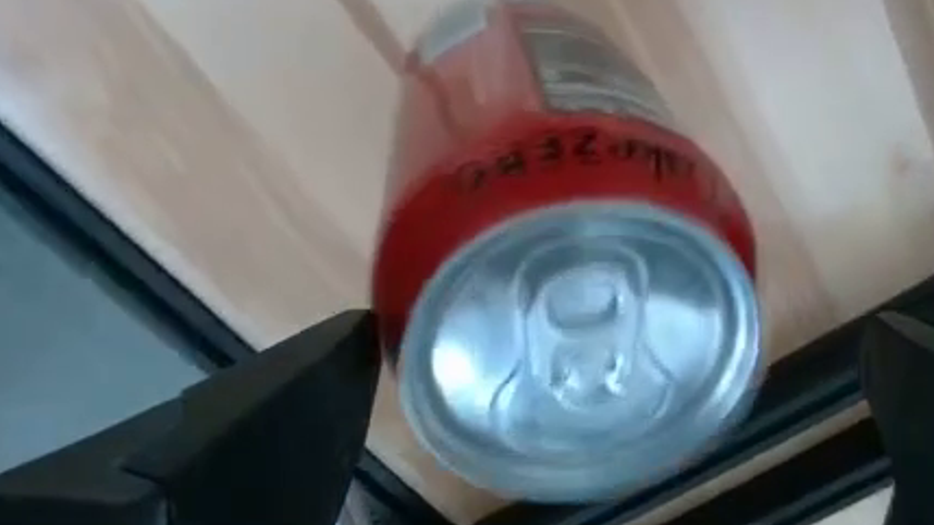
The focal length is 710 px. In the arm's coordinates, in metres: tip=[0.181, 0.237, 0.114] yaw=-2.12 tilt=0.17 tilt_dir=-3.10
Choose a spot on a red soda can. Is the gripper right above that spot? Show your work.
Red soda can: pixel (567, 292)
Spot straight below the gripper: (623, 342)
Gap right in the image ≈ -0.010 m
Gap up in the image ≈ 0.012 m
Image right, in the arm's axes = (cos(yaw), sin(yaw)) = (cos(-2.12), sin(-2.12)) = (-0.522, -0.853)
Image up, in the arm's axes = (-sin(yaw), cos(yaw)) = (0.853, -0.522)
Move = gap right × image right + gap up × image up = -0.010 × (-0.522, -0.853) + 0.012 × (0.853, -0.522) = (0.015, 0.002) m
New position = tip + move = (0.181, 0.237) + (0.015, 0.002) = (0.196, 0.239) m
Distance to move = √(0.015² + 0.002²) = 0.015 m
Lined up (within 0.02 m)? 0.015 < 0.02, so yes
